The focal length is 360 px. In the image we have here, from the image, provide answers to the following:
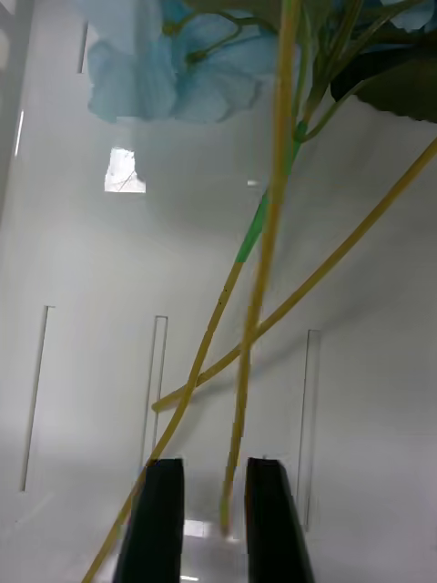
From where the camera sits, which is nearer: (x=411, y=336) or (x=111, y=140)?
(x=411, y=336)

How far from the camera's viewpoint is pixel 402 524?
5.34 inches

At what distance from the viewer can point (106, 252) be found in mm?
159

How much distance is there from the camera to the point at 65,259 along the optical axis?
161 millimetres

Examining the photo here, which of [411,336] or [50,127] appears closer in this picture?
[411,336]

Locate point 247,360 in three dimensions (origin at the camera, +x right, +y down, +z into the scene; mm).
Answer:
(13, 29, 150)

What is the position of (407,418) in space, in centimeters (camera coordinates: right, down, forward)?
(7.5, 5.0, 13.9)

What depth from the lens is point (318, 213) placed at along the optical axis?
15.1 cm

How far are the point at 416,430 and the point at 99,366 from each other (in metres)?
0.131

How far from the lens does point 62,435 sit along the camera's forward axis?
153 millimetres

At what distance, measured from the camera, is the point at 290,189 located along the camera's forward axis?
14.9 cm

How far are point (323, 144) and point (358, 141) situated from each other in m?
0.016

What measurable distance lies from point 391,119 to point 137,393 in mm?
164

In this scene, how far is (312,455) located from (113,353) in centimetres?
9.2

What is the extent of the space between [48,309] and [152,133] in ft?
0.306

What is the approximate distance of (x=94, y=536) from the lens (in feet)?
0.481

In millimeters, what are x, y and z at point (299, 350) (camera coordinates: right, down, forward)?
(34, 24, 146)

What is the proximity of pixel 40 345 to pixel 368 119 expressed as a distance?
0.578 ft

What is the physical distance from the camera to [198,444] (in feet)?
0.489

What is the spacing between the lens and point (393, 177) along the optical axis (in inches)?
6.03
